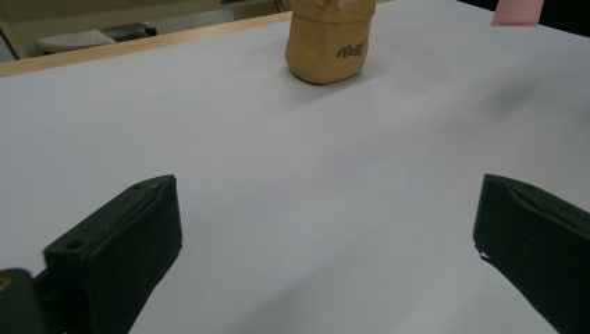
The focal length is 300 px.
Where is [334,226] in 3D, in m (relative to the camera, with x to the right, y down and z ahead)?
(0.023, 0.035, 0.179)

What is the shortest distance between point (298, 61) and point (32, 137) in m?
0.23

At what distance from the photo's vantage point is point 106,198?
18.6cm

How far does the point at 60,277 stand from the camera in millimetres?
55

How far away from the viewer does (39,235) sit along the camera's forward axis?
165 mm

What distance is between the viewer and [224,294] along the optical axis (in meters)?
0.15

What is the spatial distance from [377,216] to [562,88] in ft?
0.99

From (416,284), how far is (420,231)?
1.38 inches

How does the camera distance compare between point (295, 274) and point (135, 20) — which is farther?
point (135, 20)

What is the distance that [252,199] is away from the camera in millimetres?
192

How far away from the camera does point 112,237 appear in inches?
2.40

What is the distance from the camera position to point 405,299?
0.15 metres

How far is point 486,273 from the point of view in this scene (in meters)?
0.16

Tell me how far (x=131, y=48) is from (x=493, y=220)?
0.45 m

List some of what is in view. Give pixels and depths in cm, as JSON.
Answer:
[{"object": "cup", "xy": [327, 49], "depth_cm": 27.8}]

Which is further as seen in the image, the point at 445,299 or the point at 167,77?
the point at 167,77

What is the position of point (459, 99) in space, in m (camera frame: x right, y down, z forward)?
(0.163, -0.067, 0.298)
